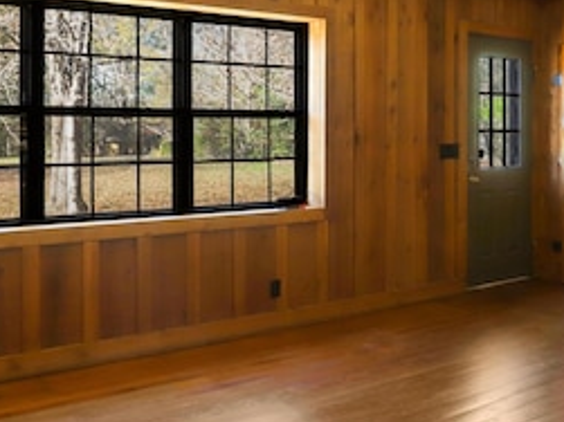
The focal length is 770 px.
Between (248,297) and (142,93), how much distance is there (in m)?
1.42

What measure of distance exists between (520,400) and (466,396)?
254 millimetres

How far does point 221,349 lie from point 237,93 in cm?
160

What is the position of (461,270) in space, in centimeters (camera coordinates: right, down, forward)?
(143, 47, 602)

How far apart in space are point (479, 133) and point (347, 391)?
308cm

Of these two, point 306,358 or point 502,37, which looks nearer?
point 306,358

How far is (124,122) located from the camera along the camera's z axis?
4508 millimetres

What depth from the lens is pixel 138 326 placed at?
4.50m

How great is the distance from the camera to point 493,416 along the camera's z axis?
3.43m

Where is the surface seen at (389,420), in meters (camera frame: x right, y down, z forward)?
(0.48, 0.92, 3.41)

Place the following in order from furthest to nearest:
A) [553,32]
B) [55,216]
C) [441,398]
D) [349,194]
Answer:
[553,32], [349,194], [55,216], [441,398]

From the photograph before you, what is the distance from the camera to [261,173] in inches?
201

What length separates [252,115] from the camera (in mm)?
5023

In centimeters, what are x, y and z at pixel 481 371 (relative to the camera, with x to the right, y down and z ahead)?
(107, 85, 407)

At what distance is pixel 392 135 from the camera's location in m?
5.53

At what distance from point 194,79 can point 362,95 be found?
49.5 inches

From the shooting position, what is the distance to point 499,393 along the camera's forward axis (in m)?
3.72

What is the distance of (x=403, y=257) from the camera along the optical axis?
18.6ft

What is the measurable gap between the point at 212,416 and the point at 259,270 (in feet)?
5.06

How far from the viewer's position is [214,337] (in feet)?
15.6

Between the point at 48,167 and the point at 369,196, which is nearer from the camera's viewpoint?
the point at 48,167

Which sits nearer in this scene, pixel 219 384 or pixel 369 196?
pixel 219 384

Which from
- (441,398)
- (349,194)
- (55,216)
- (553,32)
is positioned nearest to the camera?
(441,398)
